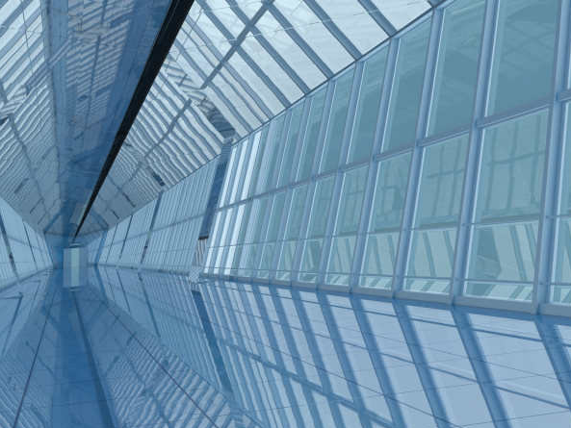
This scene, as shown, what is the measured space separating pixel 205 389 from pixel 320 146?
1352 cm

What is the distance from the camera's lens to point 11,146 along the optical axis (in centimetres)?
2415

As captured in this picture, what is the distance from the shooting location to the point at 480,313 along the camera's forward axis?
954 centimetres

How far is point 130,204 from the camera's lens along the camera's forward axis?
57.0 m

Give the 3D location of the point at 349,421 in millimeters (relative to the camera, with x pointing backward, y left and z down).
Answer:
(-4498, -313, 973)

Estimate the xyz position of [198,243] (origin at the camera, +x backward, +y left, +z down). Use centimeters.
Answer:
(-2643, 266, 82)

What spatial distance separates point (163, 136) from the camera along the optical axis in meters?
21.8

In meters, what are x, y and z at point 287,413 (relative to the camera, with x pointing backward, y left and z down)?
(-4.83, -0.01, 1.01)

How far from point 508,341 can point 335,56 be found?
31.9ft

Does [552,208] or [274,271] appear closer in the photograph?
[552,208]

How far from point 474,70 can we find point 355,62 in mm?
22435

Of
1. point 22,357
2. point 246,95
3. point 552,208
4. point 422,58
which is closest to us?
point 22,357

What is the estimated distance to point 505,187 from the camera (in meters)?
36.8

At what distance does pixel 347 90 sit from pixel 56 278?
19055mm

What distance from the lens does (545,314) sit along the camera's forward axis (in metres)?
8.84

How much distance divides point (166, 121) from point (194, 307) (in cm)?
627

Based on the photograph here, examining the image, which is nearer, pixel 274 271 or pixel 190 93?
pixel 190 93

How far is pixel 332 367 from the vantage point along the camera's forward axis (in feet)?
20.8

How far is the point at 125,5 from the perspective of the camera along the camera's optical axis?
9345 millimetres

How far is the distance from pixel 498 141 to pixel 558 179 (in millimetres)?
28990

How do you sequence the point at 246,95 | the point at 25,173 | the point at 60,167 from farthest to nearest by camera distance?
the point at 25,173
the point at 60,167
the point at 246,95

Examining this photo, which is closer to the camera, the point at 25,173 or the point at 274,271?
the point at 274,271

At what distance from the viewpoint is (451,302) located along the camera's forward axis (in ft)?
35.9
